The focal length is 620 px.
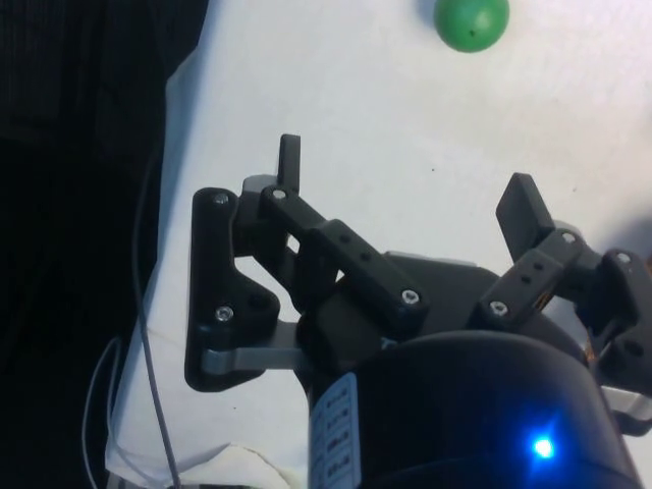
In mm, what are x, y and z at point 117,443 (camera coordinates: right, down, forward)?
(-269, 240, 799)

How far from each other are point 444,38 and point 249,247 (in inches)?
9.70

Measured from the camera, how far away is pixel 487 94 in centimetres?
43.3

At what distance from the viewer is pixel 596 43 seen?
40.6 centimetres

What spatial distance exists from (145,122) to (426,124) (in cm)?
101.4

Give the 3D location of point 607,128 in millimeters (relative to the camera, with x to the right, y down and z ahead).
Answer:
(202, -92, 451)

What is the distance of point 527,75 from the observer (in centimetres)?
42.3

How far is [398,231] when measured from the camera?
52.7 cm

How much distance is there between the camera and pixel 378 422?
109 millimetres

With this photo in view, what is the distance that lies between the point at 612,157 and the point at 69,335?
1.08 metres

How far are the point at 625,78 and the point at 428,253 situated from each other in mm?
202

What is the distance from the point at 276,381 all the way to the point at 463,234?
0.29 m

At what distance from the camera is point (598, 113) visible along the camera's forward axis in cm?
44.2

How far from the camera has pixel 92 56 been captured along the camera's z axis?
122.4 centimetres

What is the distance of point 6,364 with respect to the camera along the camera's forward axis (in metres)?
1.12

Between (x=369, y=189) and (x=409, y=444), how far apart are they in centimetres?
40.2

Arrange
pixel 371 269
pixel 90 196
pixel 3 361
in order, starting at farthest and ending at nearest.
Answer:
pixel 90 196, pixel 3 361, pixel 371 269

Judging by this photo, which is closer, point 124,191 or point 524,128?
point 524,128

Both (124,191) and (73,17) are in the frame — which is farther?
(124,191)

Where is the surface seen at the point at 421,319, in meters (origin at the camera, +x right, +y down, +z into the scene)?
(0.020, 0.014, 0.136)

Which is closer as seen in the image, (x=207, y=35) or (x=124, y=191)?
(x=207, y=35)

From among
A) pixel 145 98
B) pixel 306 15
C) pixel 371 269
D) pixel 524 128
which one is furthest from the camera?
pixel 145 98

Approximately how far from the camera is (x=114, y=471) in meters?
0.85
